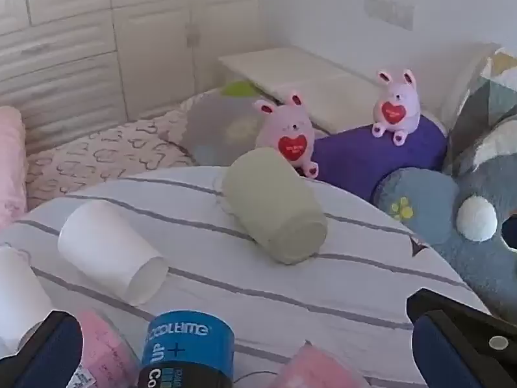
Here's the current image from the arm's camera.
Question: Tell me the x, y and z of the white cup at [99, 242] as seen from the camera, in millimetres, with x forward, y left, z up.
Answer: (327, 124, -37)

